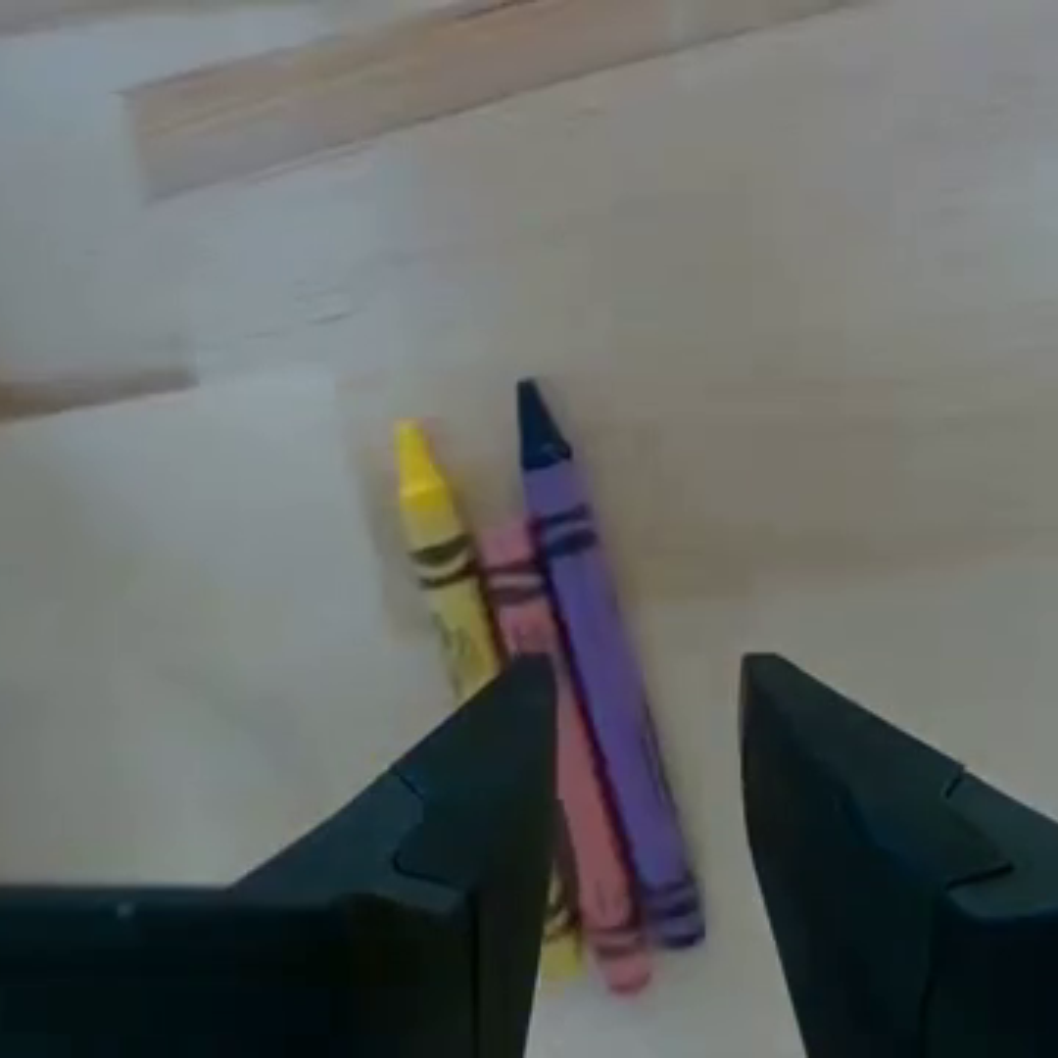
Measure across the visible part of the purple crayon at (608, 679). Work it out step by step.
Real size ≈ 9.5 cm
Endpoints: (523, 380), (685, 945)
Size in pixels = √((685 − 523)² + (945 − 380)²) = 588 px
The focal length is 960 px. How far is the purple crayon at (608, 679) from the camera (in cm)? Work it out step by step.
Depth = focal length × real size / size in pixels = 960 × 9.5 / 588 = 15.5 cm
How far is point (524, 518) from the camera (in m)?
0.148
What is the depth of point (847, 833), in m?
0.073
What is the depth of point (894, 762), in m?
0.076
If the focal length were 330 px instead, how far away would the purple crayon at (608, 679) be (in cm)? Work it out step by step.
Depth = focal length × real size / size in pixels = 330 × 9.5 / 588 = 5.3 cm
